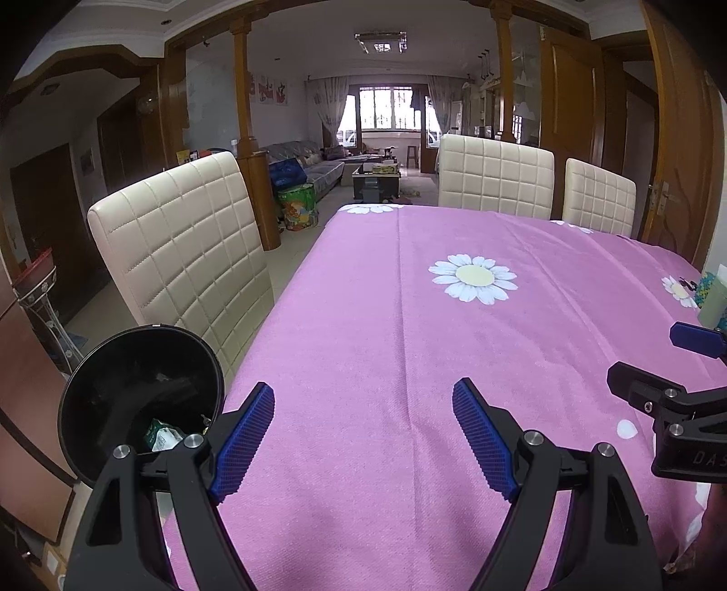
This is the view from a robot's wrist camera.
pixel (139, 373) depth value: 28.5 cm.
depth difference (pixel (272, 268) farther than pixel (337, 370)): 184.6 cm.
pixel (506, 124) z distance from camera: 154.7 cm.
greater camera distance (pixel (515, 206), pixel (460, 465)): Pixel (515, 206).
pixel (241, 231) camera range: 58.6 cm.
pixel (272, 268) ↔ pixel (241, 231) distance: 158.2 cm.
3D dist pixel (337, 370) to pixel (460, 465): 13.9 cm.
